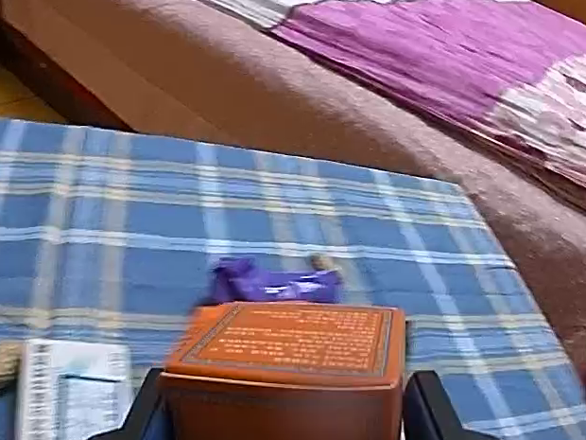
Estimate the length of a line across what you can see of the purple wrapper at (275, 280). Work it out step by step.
Physical size ≈ 7.9 cm
Opposite edges: (208, 282), (341, 279)
Size in the image = sqrt((341 - 208)^2 + (282 - 279)^2) = 133 px
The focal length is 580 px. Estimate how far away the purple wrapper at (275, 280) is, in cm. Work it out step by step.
Distance from the camera = focal length * physical size / size in the image = 580 * 7.9 / 133 = 34.5 cm
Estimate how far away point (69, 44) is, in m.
1.276
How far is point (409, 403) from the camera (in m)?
0.111
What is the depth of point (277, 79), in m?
0.949
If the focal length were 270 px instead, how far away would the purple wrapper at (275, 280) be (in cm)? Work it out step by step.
Distance from the camera = focal length * physical size / size in the image = 270 * 7.9 / 133 = 16.0 cm
